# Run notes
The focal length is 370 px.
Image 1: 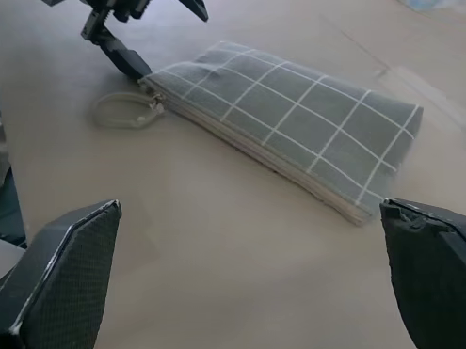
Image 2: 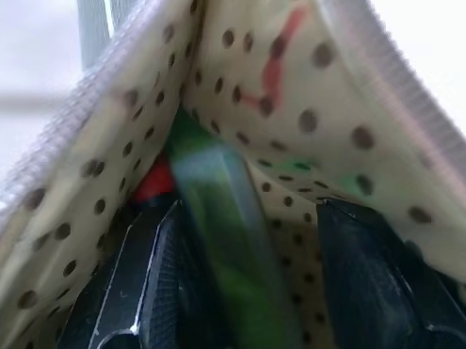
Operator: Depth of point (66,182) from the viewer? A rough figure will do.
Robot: 2 in or so.
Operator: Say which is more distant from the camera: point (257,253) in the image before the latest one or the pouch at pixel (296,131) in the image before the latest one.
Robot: The pouch at pixel (296,131) in the image before the latest one.
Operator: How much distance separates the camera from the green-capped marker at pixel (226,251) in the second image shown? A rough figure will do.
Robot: 4 in or so.
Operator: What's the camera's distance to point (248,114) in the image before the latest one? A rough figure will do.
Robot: It's roughly 12 in from the lens.
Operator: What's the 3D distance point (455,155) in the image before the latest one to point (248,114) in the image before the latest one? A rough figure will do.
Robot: Roughly 7 in in a straight line.
